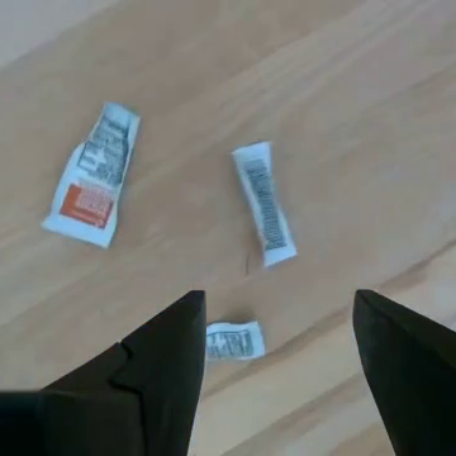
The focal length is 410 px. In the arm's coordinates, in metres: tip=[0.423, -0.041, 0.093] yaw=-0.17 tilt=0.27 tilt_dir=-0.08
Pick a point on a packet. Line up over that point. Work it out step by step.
Packet: pixel (82, 217)
Spot straight below the gripper: (210, 212)
Offset right in the image ~ -0.057 m
Offset up in the image ~ 0.002 m
Image right, in the arm's axes = (cos(yaw), sin(yaw)) = (cos(-0.17), sin(-0.17)) = (0.986, -0.169)
Image up, in the arm's axes = (-sin(yaw), cos(yaw)) = (0.169, 0.986)
Move = offset right * image right + offset up * image up = -0.057 * (0.986, -0.169) + 0.002 * (0.169, 0.986) = (-0.056, 0.012) m
Goal = tip + move = (0.423, -0.041) + (-0.056, 0.012) = (0.367, -0.029) m
Length of the move = sqrt((-0.056)**2 + 0.012**2) = 0.057 m
Already lined up (within 0.02 m)? 0.057 >= 0.02, so no
